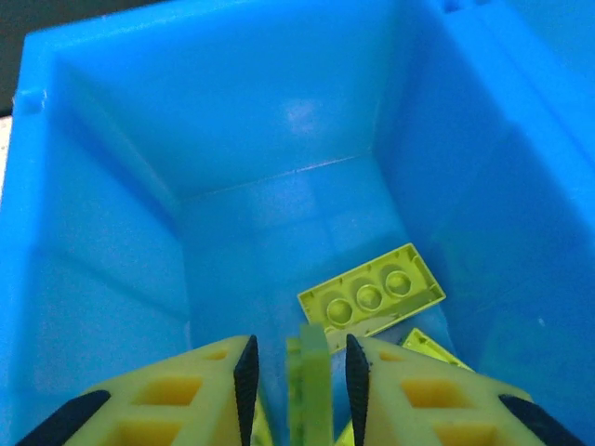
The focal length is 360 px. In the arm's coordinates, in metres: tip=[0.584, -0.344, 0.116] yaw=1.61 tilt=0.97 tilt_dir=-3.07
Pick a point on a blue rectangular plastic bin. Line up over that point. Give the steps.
Blue rectangular plastic bin: at (216, 155)
Going straight down, the gripper lands at: (311, 383)
Error right in the picture ≈ -0.049 m
Error up in the picture ≈ 0.108 m
Picture right, in the arm's axes = (cos(yaw), sin(yaw)) = (cos(1.61), sin(1.61)) = (-0.039, 0.999)
Picture up, in the arm's axes = (-sin(yaw), cos(yaw)) = (-0.999, -0.039)
Move = error right × picture right + error up × picture up = -0.049 × (-0.039, 0.999) + 0.108 × (-0.999, -0.039) = (-0.106, -0.053) m
Target = tip + move = (0.584, -0.344) + (-0.106, -0.053) = (0.478, -0.397) m
Length of the move = √((-0.106)² + (-0.053)²) = 0.119 m
Lined up before the move (within 0.02 m)? 0.119 ≥ 0.02, so no
